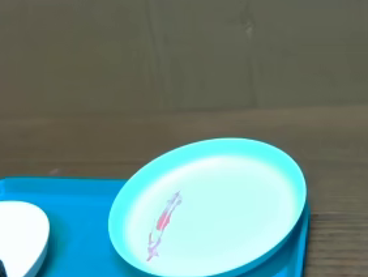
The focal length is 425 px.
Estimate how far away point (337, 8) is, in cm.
55.9
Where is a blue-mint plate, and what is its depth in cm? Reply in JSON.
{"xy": [208, 208], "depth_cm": 41.4}
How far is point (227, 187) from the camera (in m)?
0.435
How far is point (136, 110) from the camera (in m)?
0.723
